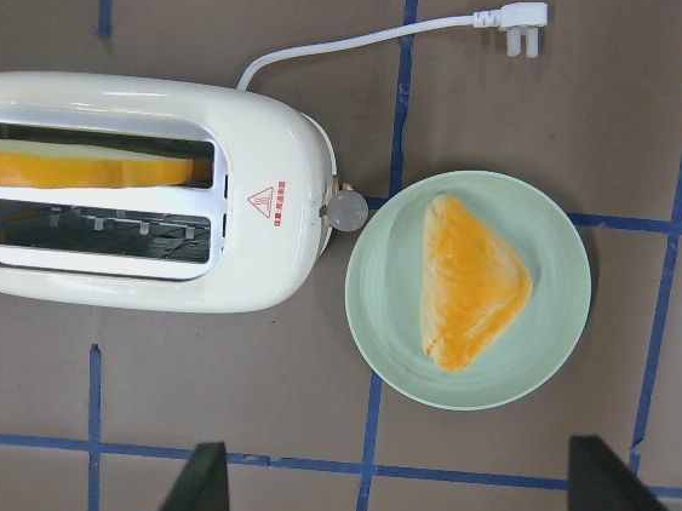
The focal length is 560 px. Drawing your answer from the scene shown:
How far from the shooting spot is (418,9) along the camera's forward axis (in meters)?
0.44

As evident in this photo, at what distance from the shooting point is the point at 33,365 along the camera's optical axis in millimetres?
504

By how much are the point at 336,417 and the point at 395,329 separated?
3.86 inches

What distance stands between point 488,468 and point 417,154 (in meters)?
0.29

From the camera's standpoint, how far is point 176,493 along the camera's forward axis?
0.395ft

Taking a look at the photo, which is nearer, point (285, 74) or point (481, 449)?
point (285, 74)

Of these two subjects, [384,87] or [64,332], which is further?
[64,332]

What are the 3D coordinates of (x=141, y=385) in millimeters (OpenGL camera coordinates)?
(-177, -116, -504)

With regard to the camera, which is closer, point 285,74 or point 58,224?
point 58,224

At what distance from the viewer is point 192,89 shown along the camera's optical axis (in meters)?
0.31

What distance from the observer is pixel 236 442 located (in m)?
0.51

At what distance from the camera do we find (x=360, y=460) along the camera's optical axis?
1.671ft

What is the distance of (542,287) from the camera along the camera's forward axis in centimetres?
46.9

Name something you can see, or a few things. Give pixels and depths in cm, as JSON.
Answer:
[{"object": "toaster", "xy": [145, 286], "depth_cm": 32.2}]

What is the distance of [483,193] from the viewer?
45.3 centimetres

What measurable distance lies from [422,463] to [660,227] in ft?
0.96

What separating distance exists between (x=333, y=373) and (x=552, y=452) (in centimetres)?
21.1

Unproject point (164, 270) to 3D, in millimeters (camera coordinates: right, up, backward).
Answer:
(-101, -9, -323)
